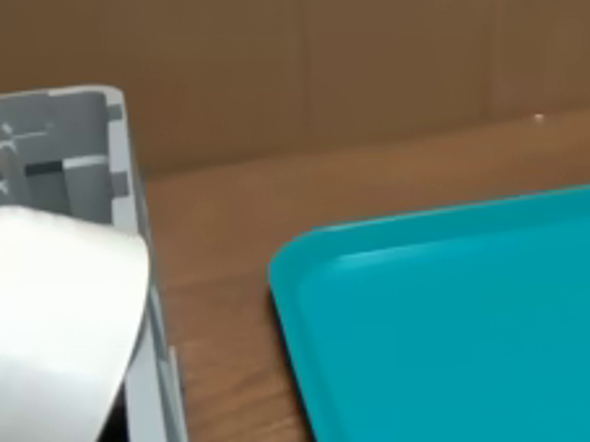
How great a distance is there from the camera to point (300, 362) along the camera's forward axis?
1.254ft

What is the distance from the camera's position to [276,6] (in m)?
0.588

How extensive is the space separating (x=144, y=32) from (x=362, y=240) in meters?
0.215

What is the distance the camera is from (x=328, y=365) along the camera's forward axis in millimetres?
396

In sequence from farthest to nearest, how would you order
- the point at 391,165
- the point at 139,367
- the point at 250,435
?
the point at 391,165 > the point at 250,435 > the point at 139,367

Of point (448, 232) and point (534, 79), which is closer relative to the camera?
point (448, 232)

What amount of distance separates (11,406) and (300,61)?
0.422 metres

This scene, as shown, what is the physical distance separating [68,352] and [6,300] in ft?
0.075

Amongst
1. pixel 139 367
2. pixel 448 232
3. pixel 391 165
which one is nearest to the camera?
pixel 139 367

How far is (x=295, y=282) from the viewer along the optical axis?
0.459m

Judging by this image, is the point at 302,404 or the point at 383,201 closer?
the point at 302,404

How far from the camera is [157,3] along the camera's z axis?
0.567 m

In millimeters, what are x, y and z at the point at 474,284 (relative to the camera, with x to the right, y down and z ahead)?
(96, 34, 449)

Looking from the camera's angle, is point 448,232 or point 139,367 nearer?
point 139,367

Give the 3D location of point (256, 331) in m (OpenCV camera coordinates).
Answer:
(-0.020, 0.057, 0.431)

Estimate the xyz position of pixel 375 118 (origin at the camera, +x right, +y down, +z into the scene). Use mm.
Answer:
(62, -77, 646)

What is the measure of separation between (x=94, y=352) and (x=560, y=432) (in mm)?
203

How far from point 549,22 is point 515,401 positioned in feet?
1.236

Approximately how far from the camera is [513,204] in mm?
499

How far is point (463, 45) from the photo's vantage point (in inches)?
25.05

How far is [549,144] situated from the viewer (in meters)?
0.612

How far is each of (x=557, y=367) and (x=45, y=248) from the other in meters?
0.240

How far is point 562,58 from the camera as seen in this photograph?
66.2 centimetres
